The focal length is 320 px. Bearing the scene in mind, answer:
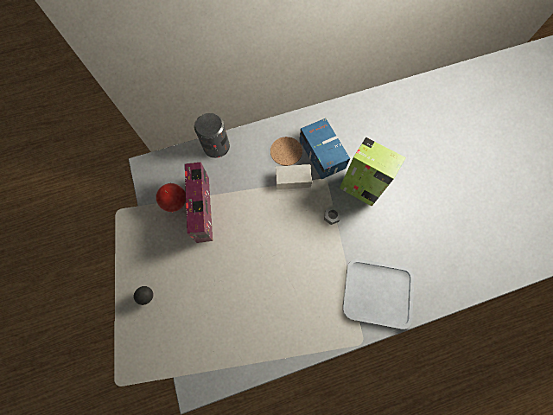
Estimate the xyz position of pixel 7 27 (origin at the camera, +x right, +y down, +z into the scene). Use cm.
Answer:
(-171.1, -114.5, 206.5)

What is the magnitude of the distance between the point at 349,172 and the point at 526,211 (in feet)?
1.600

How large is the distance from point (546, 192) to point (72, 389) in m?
1.858

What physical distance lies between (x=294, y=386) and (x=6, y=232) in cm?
157.5

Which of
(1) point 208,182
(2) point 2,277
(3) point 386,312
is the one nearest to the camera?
(3) point 386,312

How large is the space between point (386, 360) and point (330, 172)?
39.23 inches

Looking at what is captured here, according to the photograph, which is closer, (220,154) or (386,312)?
(386,312)

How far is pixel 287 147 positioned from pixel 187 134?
497 mm

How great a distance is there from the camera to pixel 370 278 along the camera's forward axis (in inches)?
30.80

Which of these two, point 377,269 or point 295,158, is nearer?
point 377,269

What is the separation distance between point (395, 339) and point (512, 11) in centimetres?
136.0

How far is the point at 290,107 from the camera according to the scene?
1278 millimetres

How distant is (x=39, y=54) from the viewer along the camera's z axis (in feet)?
6.524

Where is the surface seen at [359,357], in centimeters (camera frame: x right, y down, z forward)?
(36.3, 65.3, 141.5)

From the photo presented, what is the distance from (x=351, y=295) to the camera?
0.770 metres

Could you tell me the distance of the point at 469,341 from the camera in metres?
1.431

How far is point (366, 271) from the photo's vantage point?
78.8cm

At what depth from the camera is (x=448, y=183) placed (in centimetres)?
86.5

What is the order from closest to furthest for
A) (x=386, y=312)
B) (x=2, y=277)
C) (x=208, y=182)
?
(x=386, y=312) → (x=208, y=182) → (x=2, y=277)

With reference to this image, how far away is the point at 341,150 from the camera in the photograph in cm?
83.3

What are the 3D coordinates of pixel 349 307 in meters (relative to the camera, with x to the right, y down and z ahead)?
(0.171, 0.234, 0.761)

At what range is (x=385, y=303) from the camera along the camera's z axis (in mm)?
764

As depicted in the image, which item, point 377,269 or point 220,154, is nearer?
point 377,269
